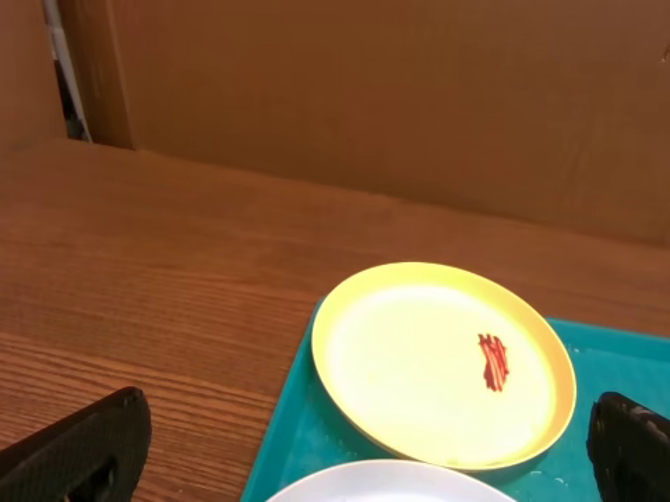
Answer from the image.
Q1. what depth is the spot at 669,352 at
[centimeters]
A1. I'd estimate 36.0 cm.

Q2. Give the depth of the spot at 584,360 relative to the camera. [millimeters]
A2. It's 352 mm away.

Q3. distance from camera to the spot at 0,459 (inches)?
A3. The spot at 0,459 sits about 2.6 in away.

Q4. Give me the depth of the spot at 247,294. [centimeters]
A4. Around 39.5 cm.

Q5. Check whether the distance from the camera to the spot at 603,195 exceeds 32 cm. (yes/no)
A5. yes

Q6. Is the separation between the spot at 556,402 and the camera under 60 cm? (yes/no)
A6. yes

